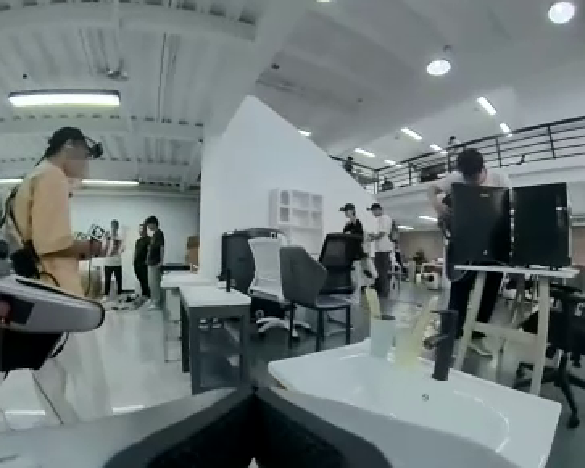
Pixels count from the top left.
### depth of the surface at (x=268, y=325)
The surface at (x=268, y=325) lies at roughly 1.97 metres from the camera.

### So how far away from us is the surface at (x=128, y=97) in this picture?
From the lens, the surface at (x=128, y=97) is about 2.24 metres away.

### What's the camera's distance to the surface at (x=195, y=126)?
The camera sees the surface at (x=195, y=126) at a depth of 3.10 metres.

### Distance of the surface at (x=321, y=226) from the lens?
The surface at (x=321, y=226) is at a depth of 4.20 metres.

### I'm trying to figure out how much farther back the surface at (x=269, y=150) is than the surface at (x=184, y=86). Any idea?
The additional distance from the camera to the surface at (x=269, y=150), beyond the surface at (x=184, y=86), is 1.45 metres.

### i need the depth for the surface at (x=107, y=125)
Seen from the camera, the surface at (x=107, y=125) lies at a depth of 2.57 metres.

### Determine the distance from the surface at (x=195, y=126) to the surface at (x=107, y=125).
A straight line from the surface at (x=195, y=126) to the surface at (x=107, y=125) would be 1.20 metres long.

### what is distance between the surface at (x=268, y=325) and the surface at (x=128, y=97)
The Euclidean distance from the surface at (x=268, y=325) to the surface at (x=128, y=97) measures 2.88 metres.

